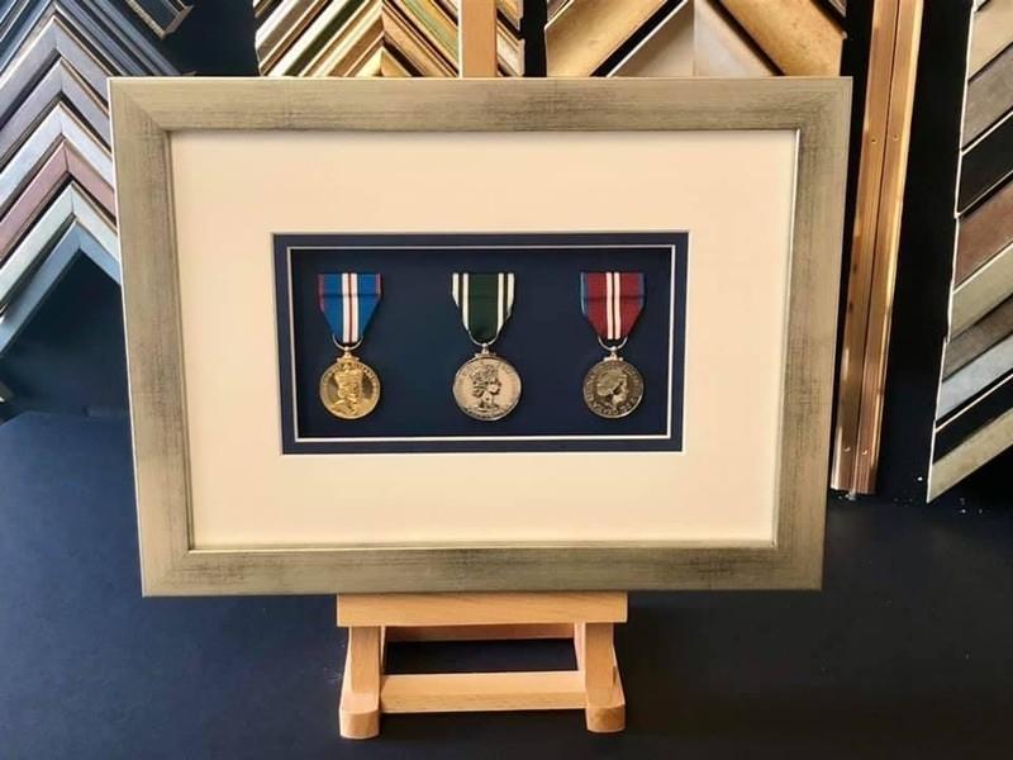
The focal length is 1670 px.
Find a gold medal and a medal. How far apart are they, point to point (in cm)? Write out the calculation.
Gold medal: pixel (347, 336), depth ≈ 84.6 cm
Medal: pixel (484, 328), depth ≈ 84.7 cm
Gap across the image ≈ 6.9 cm
Depth gap = 84.7 - 84.6 = 0.1 cm
Straight-line distance = √(gap across the image² + depth gap²) = √(6.9² + 0.1²) = 6.9 cm
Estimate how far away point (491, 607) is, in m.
0.872
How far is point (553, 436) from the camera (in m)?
0.856
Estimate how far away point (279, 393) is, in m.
0.847
